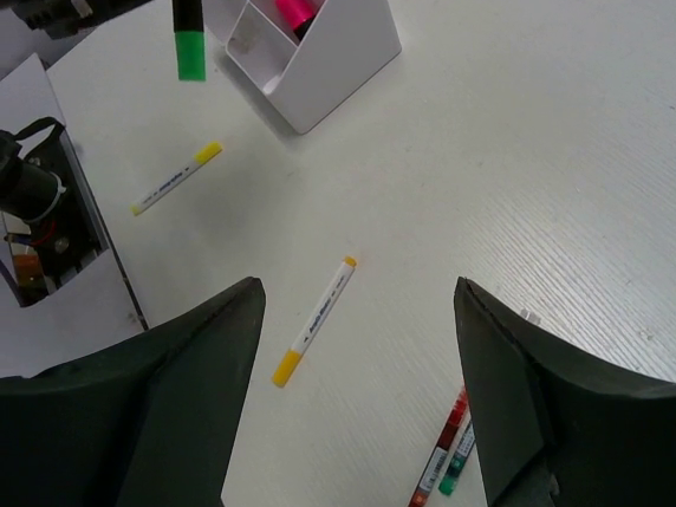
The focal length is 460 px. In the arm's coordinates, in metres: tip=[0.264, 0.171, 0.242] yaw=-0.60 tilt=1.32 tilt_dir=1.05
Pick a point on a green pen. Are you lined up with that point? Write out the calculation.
Green pen: pixel (466, 443)
Spot straight below the gripper: (459, 378)
Offset right in the picture ≈ 0.002 m
Offset up in the picture ≈ -0.046 m
Picture right, in the arm's axes = (cos(yaw), sin(yaw)) = (cos(-0.60), sin(-0.60)) = (0.825, -0.565)
Picture up, in the arm's axes = (-sin(yaw), cos(yaw)) = (0.565, 0.825)
Move = offset right * picture right + offset up * picture up = 0.002 * (0.825, -0.565) + (-0.046) * (0.565, 0.825) = (-0.024, -0.039) m
Goal = tip + move = (0.264, 0.171) + (-0.024, -0.039) = (0.240, 0.132) m
Length of the move = sqrt((-0.024)^2 + (-0.039)^2) = 0.046 m
Lined up (within 0.02 m)? 0.046 >= 0.02, so no
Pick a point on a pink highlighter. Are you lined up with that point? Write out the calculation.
Pink highlighter: pixel (292, 2)
Spot straight below the gripper: (459, 378)
Offset right in the picture ≈ -0.127 m
Offset up in the picture ≈ 0.345 m
Picture right, in the arm's axes = (cos(yaw), sin(yaw)) = (cos(-0.60), sin(-0.60)) = (0.825, -0.565)
Picture up, in the arm's axes = (-sin(yaw), cos(yaw)) = (0.565, 0.825)
Move = offset right * picture right + offset up * picture up = -0.127 * (0.825, -0.565) + 0.345 * (0.565, 0.825) = (0.090, 0.356) m
Goal = tip + move = (0.264, 0.171) + (0.090, 0.356) = (0.354, 0.527) m
Length of the move = sqrt(0.090^2 + 0.356^2) = 0.367 m
Lined up (within 0.02 m)? 0.367 >= 0.02, so no
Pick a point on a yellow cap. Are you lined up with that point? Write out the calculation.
Yellow cap: pixel (290, 361)
Spot straight below the gripper: (459, 378)
Offset right in the picture ≈ -0.141 m
Offset up in the picture ≈ 0.018 m
Picture right, in the arm's axes = (cos(yaw), sin(yaw)) = (cos(-0.60), sin(-0.60)) = (0.825, -0.565)
Picture up, in the arm's axes = (-sin(yaw), cos(yaw)) = (0.565, 0.825)
Move = offset right * picture right + offset up * picture up = -0.141 * (0.825, -0.565) + 0.018 * (0.565, 0.825) = (-0.106, 0.095) m
Goal = tip + move = (0.264, 0.171) + (-0.106, 0.095) = (0.158, 0.266) m
Length of the move = sqrt((-0.106)^2 + 0.095^2) = 0.142 m
Lined up (within 0.02 m)? 0.142 >= 0.02, so no
